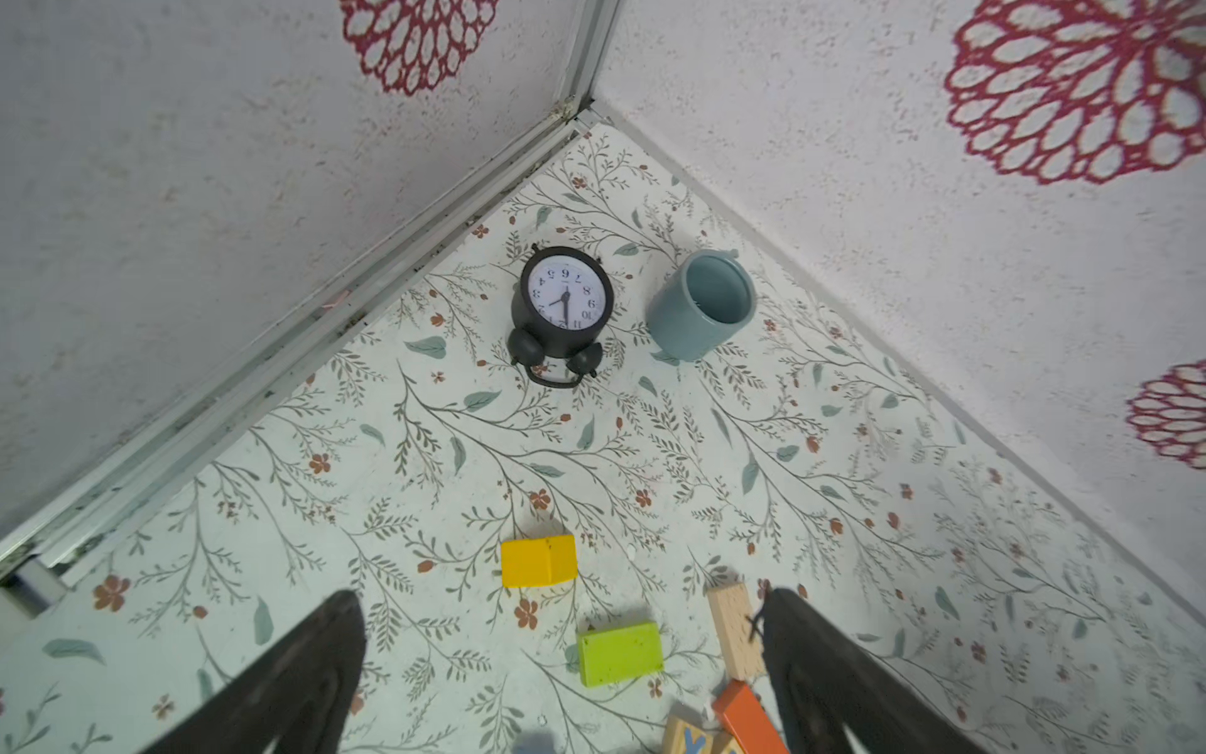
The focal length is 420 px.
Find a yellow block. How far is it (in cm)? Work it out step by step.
Location: (537, 561)
Edge pixels: (502, 566), (575, 558)
Span in pixels = sqrt((575 - 502)^2 + (566 - 558)^2) = 73 px
Real span: about 5.5 cm
Depth = focal length * real span / span in pixels = 420 * 5.5 / 73 = 31.6 cm
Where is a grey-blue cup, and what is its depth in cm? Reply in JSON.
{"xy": [718, 305], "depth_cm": 40.7}
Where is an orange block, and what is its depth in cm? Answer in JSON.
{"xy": [738, 710], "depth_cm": 31.1}
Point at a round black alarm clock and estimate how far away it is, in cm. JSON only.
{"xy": [563, 300], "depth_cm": 37.7}
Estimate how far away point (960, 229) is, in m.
0.431
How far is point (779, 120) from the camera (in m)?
0.458
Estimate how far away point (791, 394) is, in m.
0.450
